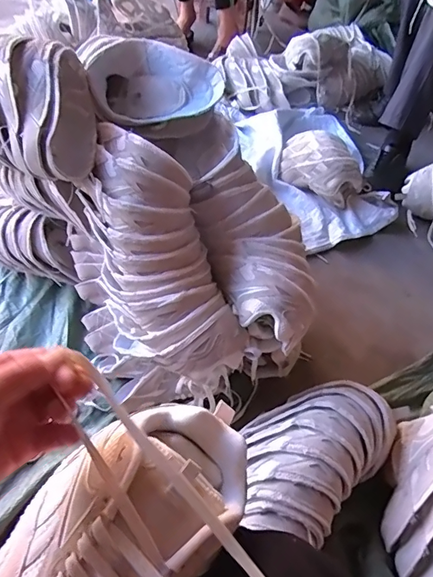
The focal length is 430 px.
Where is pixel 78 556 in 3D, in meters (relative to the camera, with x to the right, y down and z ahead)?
(-0.085, 0.165, 0.268)

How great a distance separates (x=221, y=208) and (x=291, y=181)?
62.6 centimetres

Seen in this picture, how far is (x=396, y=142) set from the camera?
50.07 inches

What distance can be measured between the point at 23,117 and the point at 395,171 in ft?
3.465

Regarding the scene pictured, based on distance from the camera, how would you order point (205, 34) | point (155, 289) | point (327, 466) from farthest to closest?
point (205, 34) > point (155, 289) > point (327, 466)

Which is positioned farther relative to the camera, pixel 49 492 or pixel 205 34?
pixel 205 34

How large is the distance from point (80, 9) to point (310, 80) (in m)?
0.792

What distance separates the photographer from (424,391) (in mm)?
848

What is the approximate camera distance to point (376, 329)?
3.043ft

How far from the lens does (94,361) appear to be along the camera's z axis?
85.3cm

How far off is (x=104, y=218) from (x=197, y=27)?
191.8cm

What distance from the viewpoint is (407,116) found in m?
1.244

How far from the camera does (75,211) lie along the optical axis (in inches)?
28.82

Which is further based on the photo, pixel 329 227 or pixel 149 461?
pixel 329 227

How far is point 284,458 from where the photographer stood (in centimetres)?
59.4

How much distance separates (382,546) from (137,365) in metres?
0.477

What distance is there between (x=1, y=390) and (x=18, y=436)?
4.2 cm

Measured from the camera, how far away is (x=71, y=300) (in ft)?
3.118

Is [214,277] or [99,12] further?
[99,12]

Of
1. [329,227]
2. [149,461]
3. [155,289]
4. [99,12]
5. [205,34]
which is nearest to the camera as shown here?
[149,461]

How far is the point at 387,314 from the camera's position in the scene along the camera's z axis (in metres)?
0.928

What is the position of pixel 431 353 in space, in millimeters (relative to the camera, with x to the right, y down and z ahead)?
(448, 137, 907)

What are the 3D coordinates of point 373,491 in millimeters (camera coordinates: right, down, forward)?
(247, 321, 686)
